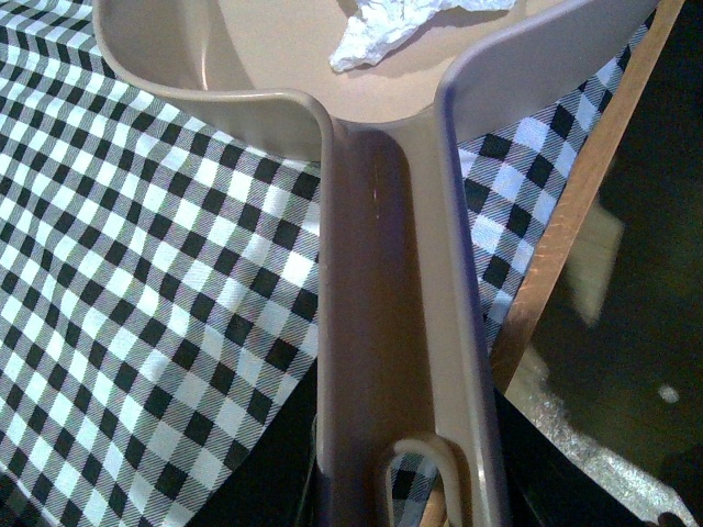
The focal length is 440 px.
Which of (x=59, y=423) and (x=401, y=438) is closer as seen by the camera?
(x=401, y=438)

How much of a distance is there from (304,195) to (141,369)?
9.8cm

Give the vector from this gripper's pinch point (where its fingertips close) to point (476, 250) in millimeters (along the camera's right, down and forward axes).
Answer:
(36, -28, 55)

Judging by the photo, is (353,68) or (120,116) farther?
(120,116)

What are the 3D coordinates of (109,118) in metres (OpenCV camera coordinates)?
(-0.125, -0.078, 0.224)

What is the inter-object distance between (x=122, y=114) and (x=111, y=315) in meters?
0.104

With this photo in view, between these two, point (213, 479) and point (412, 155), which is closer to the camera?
point (412, 155)

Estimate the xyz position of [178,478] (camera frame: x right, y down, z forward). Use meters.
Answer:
(-0.065, 0.079, 0.164)

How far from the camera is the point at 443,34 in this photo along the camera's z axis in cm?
16.5

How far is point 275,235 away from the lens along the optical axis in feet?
0.568

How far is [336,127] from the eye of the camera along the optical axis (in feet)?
0.312

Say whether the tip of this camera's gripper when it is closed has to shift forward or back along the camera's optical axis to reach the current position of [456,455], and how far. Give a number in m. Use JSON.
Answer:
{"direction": "back", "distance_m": 0.031}

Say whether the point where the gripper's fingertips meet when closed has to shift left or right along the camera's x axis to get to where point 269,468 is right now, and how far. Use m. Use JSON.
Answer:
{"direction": "left", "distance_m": 0.021}

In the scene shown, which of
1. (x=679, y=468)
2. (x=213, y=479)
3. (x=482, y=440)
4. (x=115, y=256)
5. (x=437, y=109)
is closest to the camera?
(x=482, y=440)

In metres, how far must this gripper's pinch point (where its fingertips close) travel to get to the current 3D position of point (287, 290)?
0.074

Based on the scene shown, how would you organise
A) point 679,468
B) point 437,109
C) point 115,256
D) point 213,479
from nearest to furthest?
point 437,109, point 213,479, point 115,256, point 679,468

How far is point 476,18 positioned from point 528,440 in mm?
153

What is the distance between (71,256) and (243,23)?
0.446 ft

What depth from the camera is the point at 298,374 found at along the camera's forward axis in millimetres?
158

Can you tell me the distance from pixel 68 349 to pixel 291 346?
0.114 metres

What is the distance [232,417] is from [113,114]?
167 millimetres

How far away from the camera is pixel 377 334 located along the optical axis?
8.9 cm

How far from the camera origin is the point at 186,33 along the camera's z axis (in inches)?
7.33

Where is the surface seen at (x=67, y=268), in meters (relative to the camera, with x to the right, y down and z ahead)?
(-0.136, 0.000, 0.209)

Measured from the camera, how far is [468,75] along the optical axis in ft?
0.309

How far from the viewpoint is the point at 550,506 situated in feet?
0.196

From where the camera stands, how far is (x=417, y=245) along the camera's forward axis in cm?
9.1
